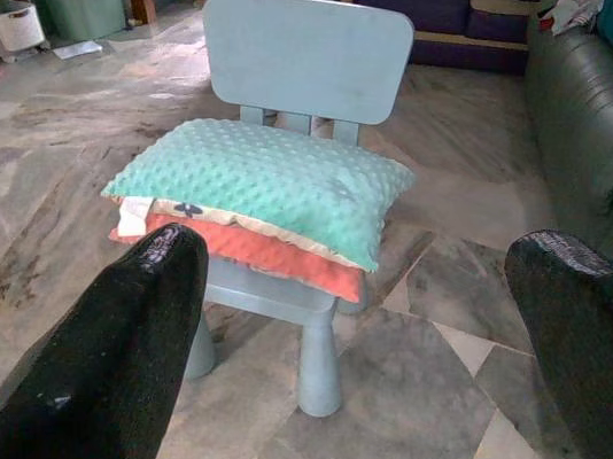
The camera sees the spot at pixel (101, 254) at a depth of 1.274 meters.
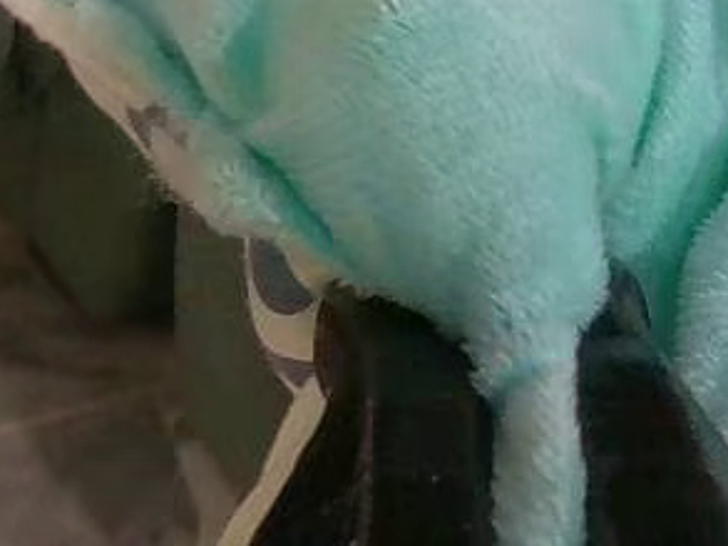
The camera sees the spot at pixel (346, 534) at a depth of 0.063 meters.
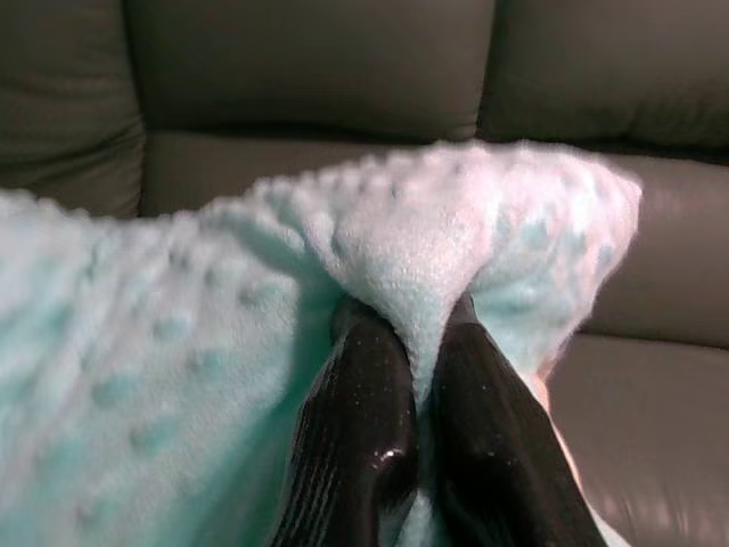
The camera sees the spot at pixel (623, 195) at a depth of 0.141 meters.
